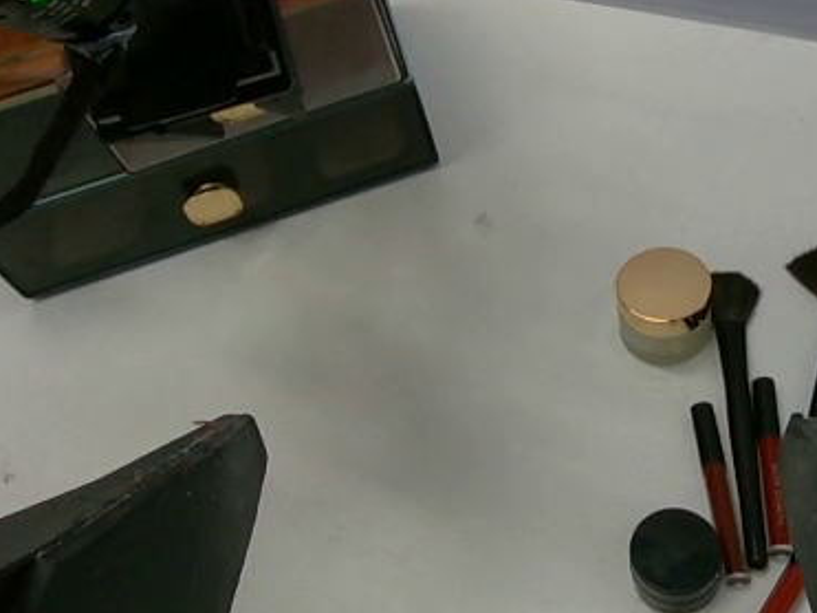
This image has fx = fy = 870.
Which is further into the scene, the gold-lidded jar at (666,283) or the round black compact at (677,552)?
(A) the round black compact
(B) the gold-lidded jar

B

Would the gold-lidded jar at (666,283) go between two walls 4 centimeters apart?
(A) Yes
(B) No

B

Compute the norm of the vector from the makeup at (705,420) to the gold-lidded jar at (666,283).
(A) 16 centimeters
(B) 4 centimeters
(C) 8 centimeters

C

